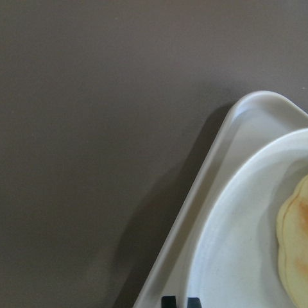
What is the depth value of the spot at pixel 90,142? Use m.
About 0.173 metres.
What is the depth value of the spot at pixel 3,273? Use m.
About 0.150 metres.
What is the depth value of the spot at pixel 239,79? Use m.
About 0.216 metres.
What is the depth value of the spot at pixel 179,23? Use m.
About 0.206 metres.
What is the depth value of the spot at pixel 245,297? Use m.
About 0.184 metres.
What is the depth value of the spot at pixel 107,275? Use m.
About 0.166 metres.
